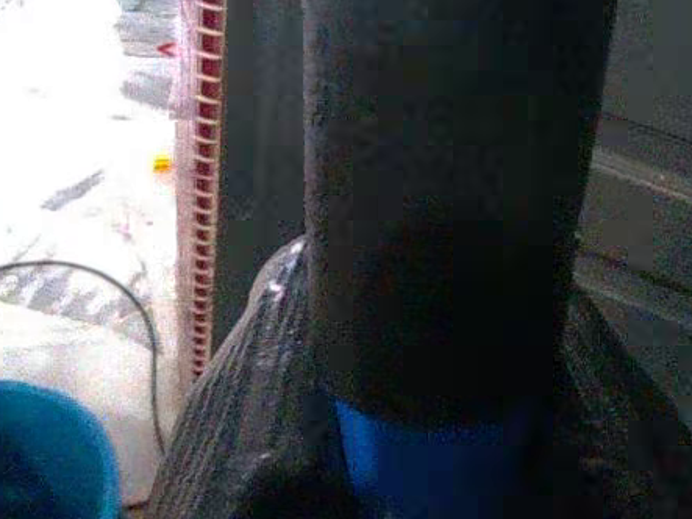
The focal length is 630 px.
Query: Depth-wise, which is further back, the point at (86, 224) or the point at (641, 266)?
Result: the point at (86, 224)
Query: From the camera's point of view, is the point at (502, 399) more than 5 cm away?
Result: yes
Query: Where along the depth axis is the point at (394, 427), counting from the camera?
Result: 6.3 cm
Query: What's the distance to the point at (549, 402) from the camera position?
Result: 6.3 cm
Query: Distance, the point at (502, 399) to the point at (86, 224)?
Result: 122.2 cm
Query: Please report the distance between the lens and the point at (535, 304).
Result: 6.0 cm
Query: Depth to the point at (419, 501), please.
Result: 6.4 cm
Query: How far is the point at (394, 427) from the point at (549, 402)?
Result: 1.5 cm
